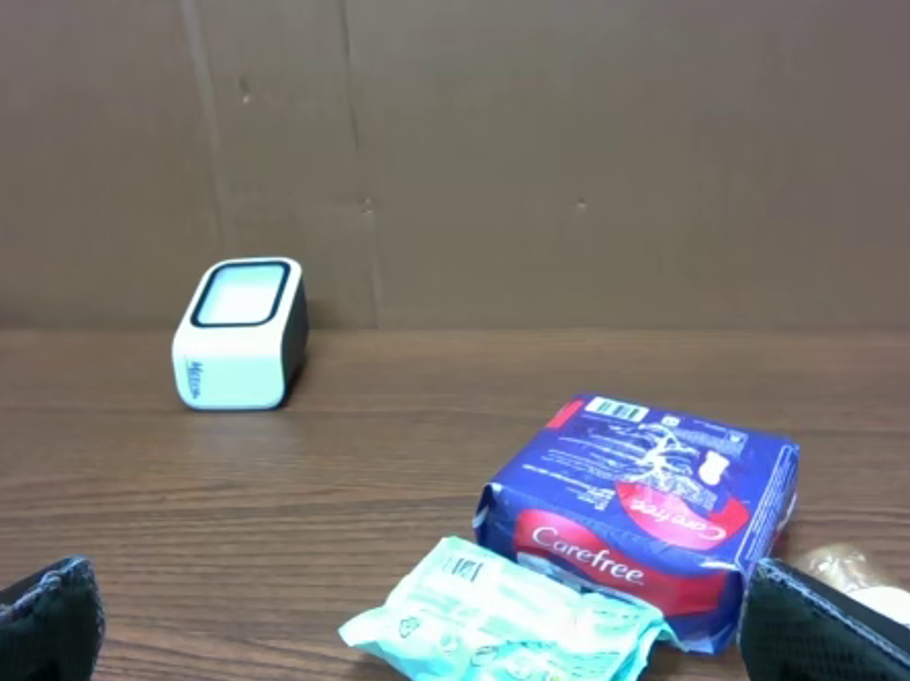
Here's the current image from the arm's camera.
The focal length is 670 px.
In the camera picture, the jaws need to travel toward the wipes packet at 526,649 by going down.
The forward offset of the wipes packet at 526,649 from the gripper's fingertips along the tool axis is 0.124m.
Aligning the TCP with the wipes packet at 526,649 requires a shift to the right.
